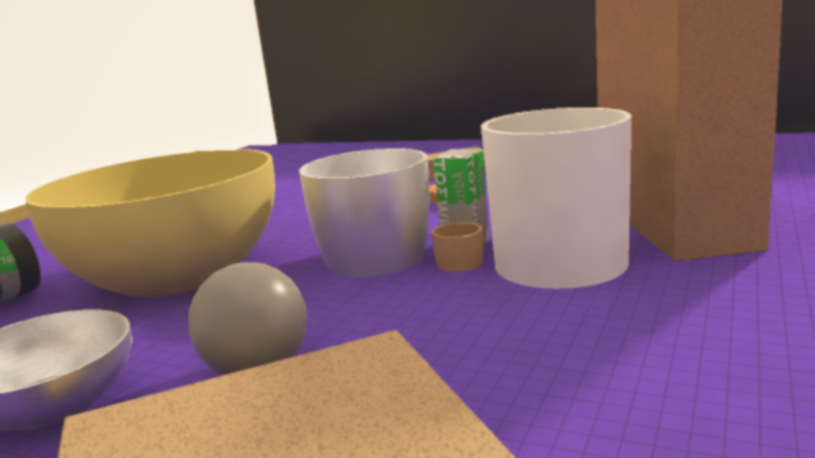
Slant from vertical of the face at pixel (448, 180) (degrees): 0°
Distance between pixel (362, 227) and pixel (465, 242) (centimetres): 6.7 cm
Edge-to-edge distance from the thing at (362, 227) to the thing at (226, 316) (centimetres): 9.1 cm
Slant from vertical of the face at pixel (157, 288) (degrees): 49°
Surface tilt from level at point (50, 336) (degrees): 69°
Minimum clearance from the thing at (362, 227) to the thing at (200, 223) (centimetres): 2.2 cm
